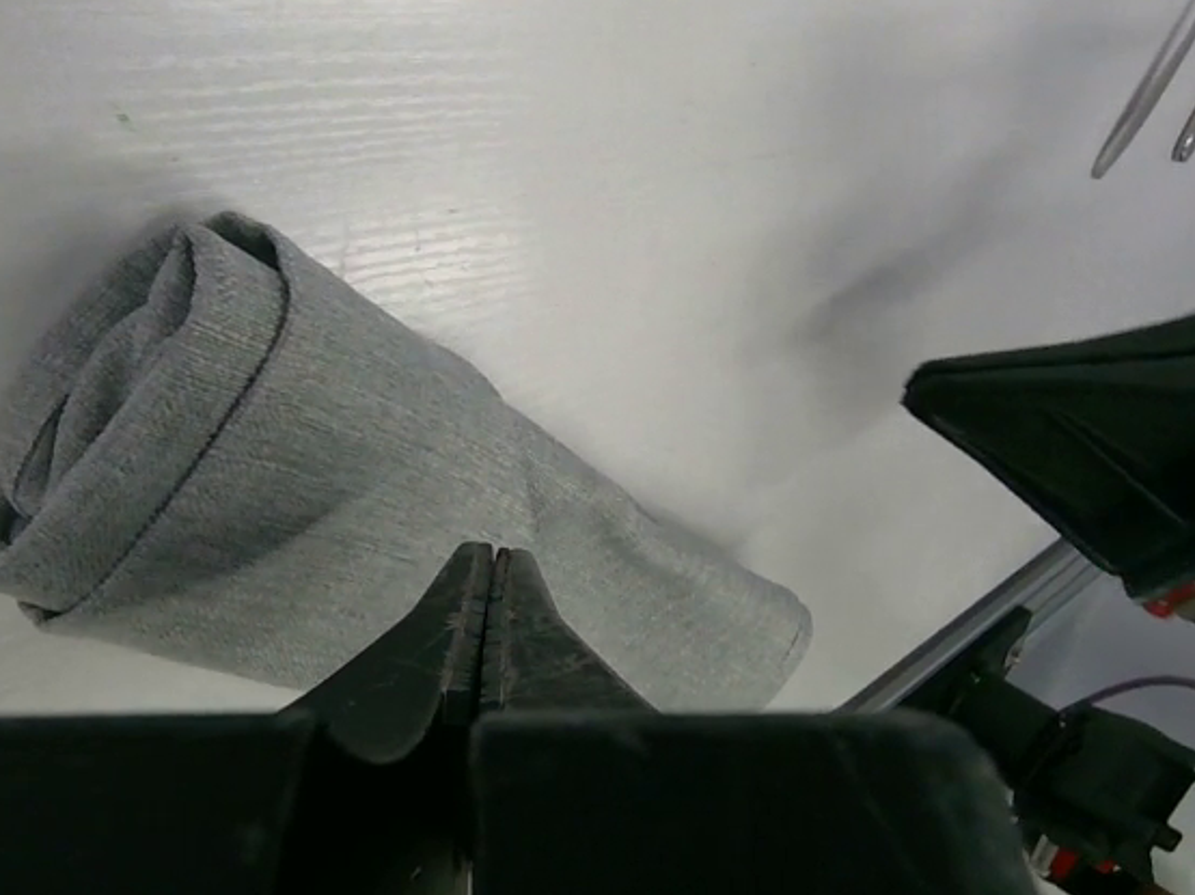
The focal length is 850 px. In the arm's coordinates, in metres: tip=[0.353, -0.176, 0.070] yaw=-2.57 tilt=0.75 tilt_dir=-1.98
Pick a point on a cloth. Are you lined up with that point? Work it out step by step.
Cloth: at (242, 471)
Spot straight below the gripper: (391, 479)
Gap right in the image: about -0.030 m
Gap up in the image: about 0.012 m
Image right, in the arm's axes = (cos(yaw), sin(yaw)) = (cos(-2.57), sin(-2.57)) = (-0.841, -0.541)
Image up, in the arm's axes = (-sin(yaw), cos(yaw)) = (0.541, -0.841)
Move = gap right * image right + gap up * image up = -0.030 * (-0.841, -0.541) + 0.012 * (0.541, -0.841) = (0.032, 0.006) m
New position = tip + move = (0.353, -0.176) + (0.032, 0.006) = (0.385, -0.170) m
Distance to move = sqrt(0.032^2 + 0.006^2) = 0.033 m
Lined up (within 0.02 m)? 0.033 >= 0.02, so no
